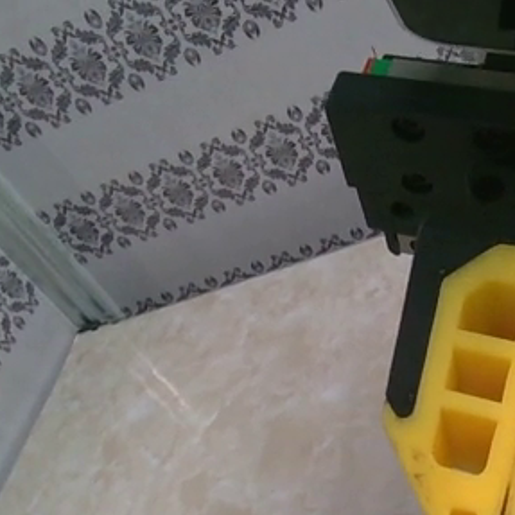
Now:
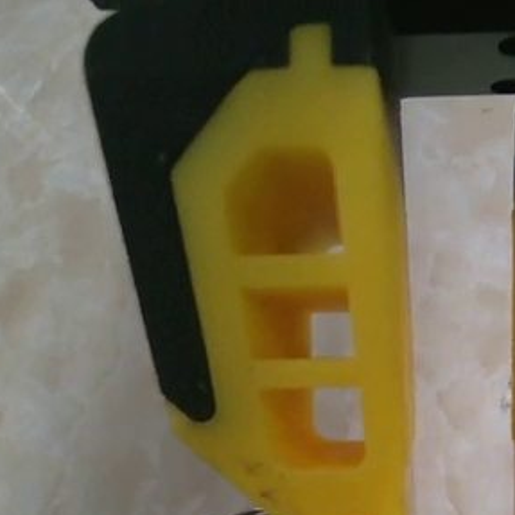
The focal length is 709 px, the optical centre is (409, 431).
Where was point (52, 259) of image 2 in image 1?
out of view
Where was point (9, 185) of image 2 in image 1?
[182, 496]
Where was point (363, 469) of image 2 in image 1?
moved
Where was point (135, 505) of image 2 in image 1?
out of view
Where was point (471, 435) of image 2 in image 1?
out of view
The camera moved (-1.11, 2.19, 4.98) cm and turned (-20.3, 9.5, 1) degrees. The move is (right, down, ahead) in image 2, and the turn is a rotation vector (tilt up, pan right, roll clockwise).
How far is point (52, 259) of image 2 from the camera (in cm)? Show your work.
In image 1: out of view, so can't triangulate
Depth ~ 38.8 cm
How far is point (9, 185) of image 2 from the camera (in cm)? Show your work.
In image 1: (182, 496)
Lens distortion: too large to triangulate
Depth ~ 41.7 cm
